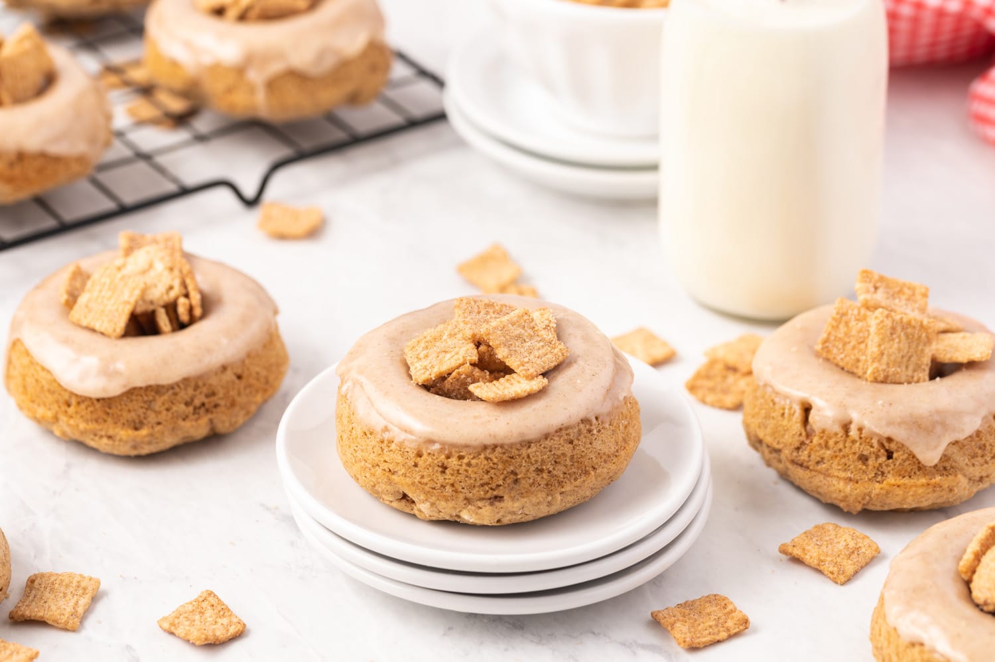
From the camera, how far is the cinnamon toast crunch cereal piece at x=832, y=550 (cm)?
That's 46.8 cm.
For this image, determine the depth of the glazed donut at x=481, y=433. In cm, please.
Maybe 43.5 cm.
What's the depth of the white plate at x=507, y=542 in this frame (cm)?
Roughly 44.2 cm.
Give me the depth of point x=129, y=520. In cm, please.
49.1 cm or so.
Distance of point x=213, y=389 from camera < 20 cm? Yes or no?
No
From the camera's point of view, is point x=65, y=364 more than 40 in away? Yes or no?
No
